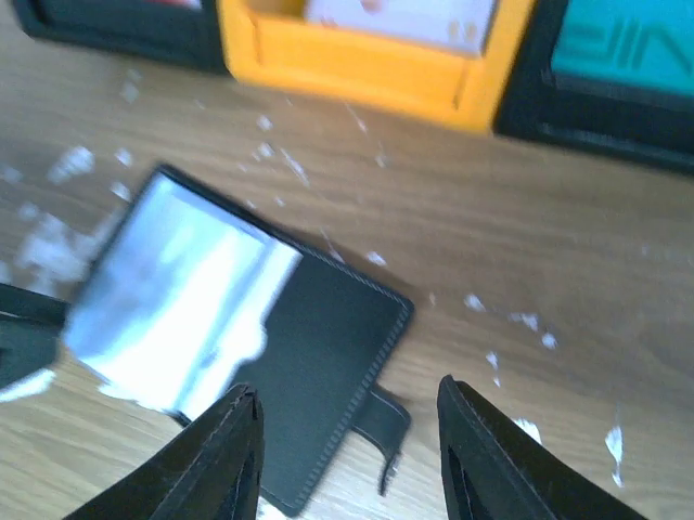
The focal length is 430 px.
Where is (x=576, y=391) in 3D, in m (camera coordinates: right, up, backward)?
(0.097, -0.056, -0.180)

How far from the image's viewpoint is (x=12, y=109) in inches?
9.80

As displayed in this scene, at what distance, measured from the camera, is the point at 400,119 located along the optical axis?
21.1 cm

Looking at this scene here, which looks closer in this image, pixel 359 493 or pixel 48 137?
pixel 359 493

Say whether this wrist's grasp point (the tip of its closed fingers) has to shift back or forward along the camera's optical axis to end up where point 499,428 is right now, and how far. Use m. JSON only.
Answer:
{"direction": "back", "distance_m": 0.026}

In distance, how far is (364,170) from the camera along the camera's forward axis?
0.687ft

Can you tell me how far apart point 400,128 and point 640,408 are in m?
0.16

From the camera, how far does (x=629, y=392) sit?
0.18 metres

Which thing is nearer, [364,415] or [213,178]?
[364,415]

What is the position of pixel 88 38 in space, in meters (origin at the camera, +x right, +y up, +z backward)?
(-0.130, 0.112, -0.210)

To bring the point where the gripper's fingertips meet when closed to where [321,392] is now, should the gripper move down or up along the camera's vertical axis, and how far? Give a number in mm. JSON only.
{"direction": "down", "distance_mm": 26}

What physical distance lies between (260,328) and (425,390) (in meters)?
0.08

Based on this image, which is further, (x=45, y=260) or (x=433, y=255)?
(x=45, y=260)

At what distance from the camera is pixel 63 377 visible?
217 mm

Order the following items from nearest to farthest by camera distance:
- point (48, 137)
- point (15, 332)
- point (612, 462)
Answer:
point (15, 332) < point (612, 462) < point (48, 137)

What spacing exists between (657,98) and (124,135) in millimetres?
250

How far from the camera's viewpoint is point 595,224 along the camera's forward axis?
0.620ft

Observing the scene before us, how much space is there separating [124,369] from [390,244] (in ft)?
0.47

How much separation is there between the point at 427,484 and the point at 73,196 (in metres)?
0.23

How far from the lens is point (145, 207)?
0.733 ft

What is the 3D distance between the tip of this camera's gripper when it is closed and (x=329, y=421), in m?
0.10

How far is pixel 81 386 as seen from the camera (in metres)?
0.21

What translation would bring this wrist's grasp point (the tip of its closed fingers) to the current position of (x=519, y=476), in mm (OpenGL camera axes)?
(23, 4, 38)

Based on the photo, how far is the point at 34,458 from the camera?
21.3cm

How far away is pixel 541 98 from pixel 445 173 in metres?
0.06

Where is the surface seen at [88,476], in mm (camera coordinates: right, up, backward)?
(-128, -106, -207)

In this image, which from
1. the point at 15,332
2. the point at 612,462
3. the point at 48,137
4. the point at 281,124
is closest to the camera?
the point at 15,332
